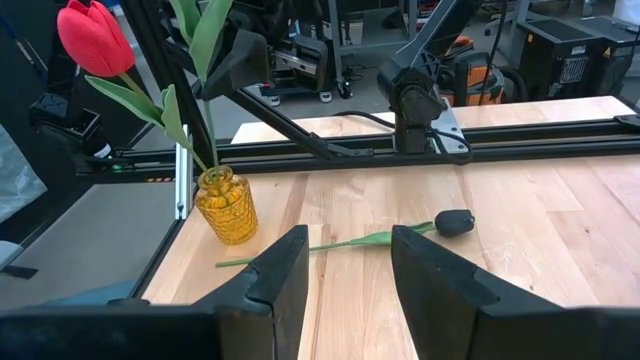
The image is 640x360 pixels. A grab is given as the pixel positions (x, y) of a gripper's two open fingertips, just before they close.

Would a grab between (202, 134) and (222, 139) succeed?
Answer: Yes

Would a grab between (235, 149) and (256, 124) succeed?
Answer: No

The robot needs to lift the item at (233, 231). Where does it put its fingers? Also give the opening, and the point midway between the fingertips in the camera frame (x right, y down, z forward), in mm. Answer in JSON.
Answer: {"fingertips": [[172, 166], [229, 128]], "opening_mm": 90, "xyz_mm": [-147, -43, 399]}

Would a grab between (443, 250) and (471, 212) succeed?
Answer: Yes

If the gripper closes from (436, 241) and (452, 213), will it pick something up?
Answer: Yes

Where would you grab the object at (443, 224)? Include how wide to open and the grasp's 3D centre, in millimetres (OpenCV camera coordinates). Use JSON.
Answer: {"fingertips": [[417, 228], [479, 226]], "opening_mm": 76, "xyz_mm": [161, 58, 412]}

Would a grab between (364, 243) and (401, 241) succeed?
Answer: No

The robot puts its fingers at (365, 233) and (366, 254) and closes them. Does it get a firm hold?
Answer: Yes

